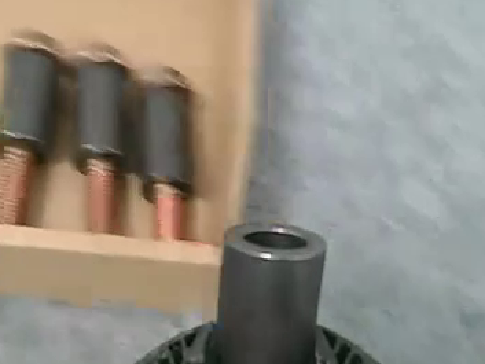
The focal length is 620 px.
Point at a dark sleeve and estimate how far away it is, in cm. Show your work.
Location: (265, 316)
Endpoints: (215, 323), (317, 332)
Apparent span = √((317 - 215)² + (332 - 323)²) = 102 px
Physical span ≈ 1.9 cm
Depth = focal length · physical span / apparent span = 620 · 1.9 / 102 = 11.5 cm
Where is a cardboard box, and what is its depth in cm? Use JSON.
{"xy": [58, 263], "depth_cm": 16.7}
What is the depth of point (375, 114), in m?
0.26
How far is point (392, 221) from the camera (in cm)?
23.3
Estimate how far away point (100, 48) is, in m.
0.23
